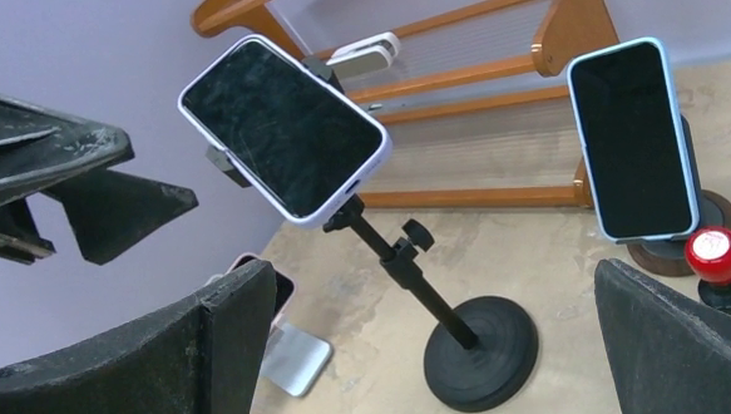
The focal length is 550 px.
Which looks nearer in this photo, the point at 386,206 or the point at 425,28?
the point at 425,28

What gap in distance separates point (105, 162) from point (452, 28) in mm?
471

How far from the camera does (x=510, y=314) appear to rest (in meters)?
0.484

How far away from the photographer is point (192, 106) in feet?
1.221

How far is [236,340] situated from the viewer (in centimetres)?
12.6

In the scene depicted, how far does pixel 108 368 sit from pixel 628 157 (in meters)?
0.396

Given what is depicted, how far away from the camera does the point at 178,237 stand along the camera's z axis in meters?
0.810

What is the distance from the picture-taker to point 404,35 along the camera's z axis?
2.279ft

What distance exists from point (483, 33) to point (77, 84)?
0.500 m

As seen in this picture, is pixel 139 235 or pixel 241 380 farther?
pixel 139 235

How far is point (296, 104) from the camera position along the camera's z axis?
345 millimetres

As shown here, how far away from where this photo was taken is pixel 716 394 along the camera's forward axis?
3.05 inches

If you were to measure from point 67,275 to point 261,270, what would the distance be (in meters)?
0.677

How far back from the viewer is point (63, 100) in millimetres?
714

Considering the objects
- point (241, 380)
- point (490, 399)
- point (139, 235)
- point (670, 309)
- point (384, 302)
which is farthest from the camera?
point (384, 302)

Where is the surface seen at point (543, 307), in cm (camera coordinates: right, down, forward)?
(16.4, 9.3, 48.3)

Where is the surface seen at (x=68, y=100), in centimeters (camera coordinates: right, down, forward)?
(-35.8, -12.9, 71.6)

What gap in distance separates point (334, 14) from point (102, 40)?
1.010 feet

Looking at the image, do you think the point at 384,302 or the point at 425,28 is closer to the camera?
the point at 384,302

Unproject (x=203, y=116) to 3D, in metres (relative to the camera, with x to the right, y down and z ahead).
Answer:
(-0.102, -0.058, 0.366)

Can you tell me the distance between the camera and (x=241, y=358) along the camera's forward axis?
0.421 ft

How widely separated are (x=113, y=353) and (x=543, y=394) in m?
0.408

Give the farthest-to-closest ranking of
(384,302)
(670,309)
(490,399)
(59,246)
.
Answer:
(59,246) > (384,302) > (490,399) > (670,309)
